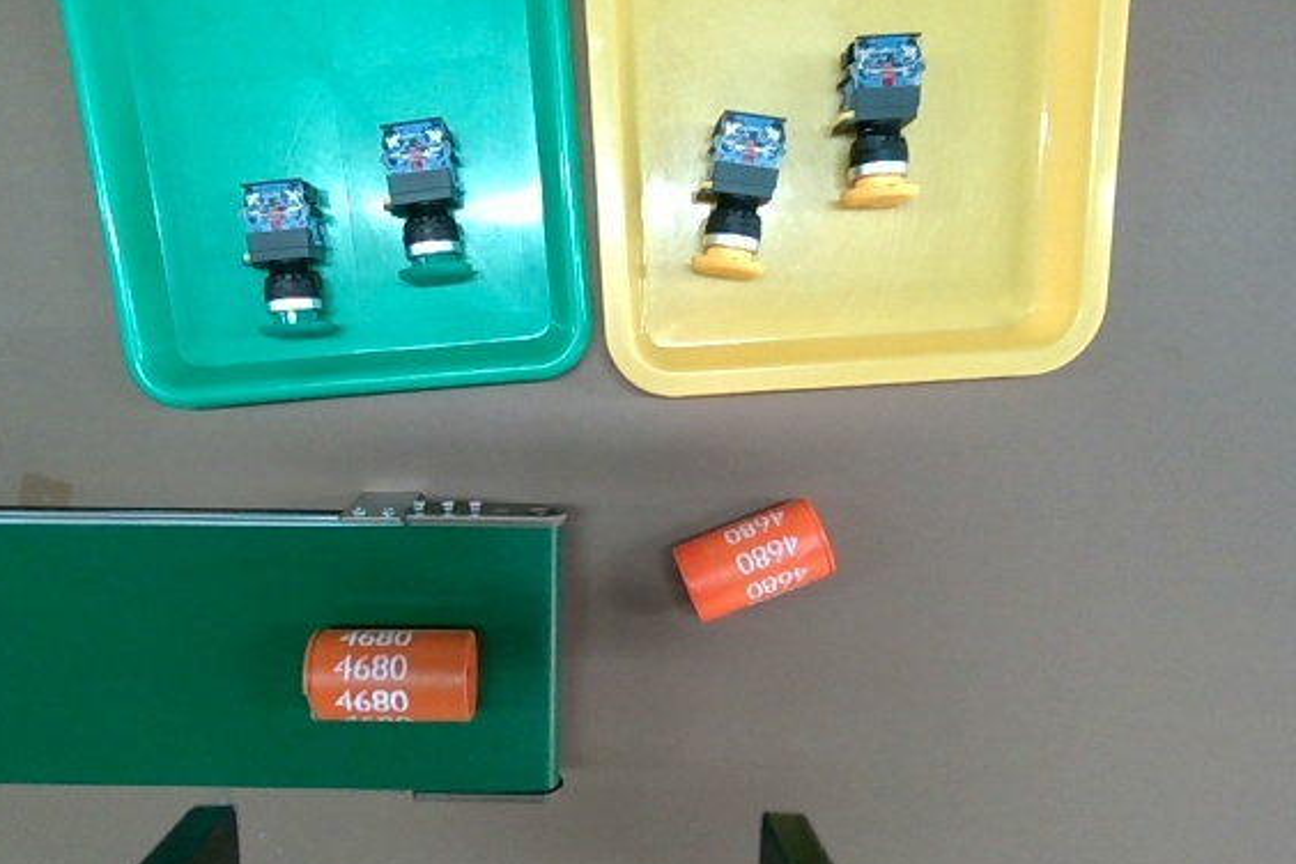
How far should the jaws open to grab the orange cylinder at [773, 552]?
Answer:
4.7 centimetres.
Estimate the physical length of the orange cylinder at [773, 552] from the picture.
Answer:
8.1 centimetres.
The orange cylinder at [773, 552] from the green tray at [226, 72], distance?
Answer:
38.9 centimetres.
